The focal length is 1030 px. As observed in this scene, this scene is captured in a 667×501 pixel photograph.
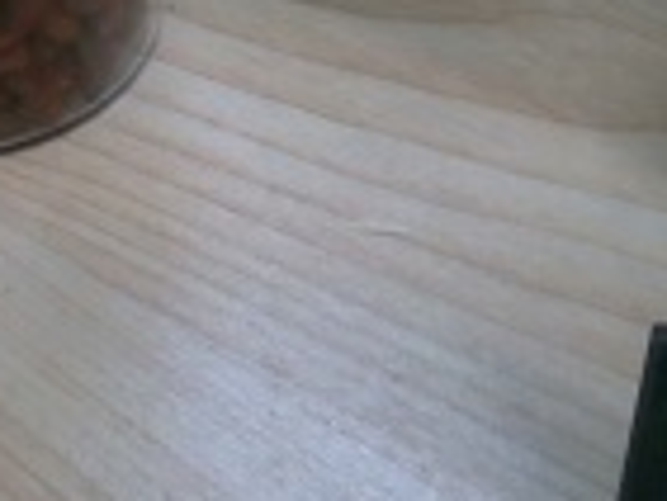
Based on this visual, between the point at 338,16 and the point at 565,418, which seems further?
the point at 338,16

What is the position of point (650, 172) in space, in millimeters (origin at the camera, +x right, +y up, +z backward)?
(43, 11, -162)

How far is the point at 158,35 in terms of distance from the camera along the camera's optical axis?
170 millimetres

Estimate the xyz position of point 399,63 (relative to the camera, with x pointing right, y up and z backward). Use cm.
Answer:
(0.9, 2.9, -17.1)

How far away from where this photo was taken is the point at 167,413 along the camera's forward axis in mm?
130

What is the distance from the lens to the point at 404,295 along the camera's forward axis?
0.145 meters

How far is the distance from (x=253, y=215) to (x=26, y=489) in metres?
0.052

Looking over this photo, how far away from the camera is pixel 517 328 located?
0.143 m

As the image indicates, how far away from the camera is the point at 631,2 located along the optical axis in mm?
183

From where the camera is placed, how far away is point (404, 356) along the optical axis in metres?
0.139

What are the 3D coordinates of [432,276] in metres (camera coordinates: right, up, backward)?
(0.013, -0.004, -0.147)

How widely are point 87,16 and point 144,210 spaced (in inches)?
1.14

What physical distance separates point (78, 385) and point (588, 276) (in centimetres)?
7.0

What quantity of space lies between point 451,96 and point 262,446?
0.218ft

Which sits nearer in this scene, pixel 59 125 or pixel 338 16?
pixel 59 125

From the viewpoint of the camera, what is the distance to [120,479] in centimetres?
12.4

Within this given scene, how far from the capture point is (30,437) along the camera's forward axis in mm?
126

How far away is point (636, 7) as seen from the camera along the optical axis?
0.182m

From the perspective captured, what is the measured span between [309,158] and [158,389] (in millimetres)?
45

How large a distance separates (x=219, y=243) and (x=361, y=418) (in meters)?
0.032
